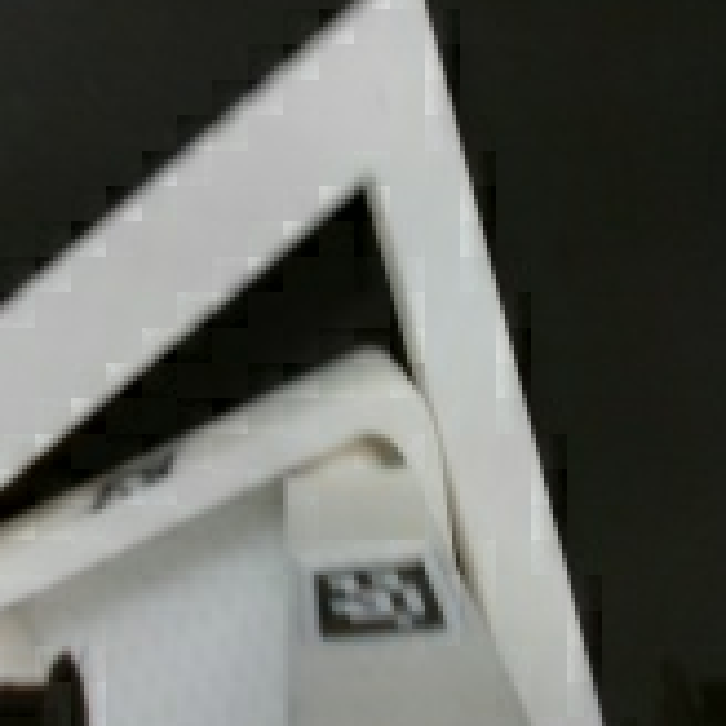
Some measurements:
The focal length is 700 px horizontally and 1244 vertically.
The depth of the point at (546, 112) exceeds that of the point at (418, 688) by 10.1 centimetres.
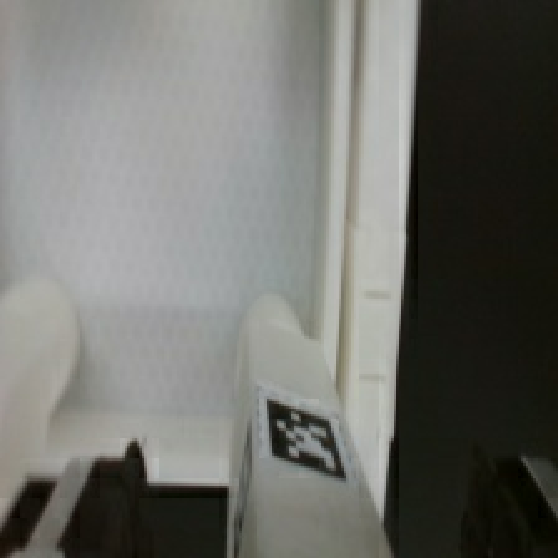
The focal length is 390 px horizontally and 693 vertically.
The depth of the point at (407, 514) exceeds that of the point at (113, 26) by 4.7 centimetres.
